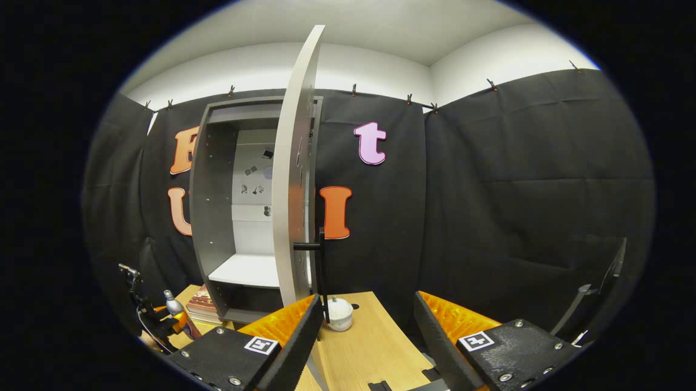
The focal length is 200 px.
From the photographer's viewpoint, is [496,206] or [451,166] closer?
[496,206]

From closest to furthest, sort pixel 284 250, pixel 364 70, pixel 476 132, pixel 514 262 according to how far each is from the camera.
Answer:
pixel 284 250, pixel 514 262, pixel 476 132, pixel 364 70

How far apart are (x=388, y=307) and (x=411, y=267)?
34.2 cm

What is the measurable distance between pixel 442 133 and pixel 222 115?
1133 mm

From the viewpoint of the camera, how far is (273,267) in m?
0.577

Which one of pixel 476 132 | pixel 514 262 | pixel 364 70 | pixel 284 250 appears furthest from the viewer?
pixel 364 70

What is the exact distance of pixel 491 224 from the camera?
673mm

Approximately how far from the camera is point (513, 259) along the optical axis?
20.65 inches

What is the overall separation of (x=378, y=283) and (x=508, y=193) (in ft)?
2.934

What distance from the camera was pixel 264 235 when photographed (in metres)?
0.710

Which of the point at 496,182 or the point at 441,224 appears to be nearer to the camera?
the point at 496,182

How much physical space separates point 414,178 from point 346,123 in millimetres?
537

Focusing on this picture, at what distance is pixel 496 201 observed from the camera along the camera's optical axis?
26.11 inches

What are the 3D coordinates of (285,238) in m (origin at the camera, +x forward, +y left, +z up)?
(0.154, 0.053, -0.040)

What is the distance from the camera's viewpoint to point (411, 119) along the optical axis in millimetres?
1126

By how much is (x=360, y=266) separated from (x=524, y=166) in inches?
39.15

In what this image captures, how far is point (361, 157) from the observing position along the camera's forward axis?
1.038 meters

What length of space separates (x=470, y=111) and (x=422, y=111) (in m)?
0.395

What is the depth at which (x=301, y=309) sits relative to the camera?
4.43 inches

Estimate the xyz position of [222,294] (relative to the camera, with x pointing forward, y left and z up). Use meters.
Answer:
(0.517, 0.481, -0.399)

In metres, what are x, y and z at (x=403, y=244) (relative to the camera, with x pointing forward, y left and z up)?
(1.075, -0.325, -0.329)

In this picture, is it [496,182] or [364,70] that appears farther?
[364,70]

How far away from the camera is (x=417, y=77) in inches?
51.66
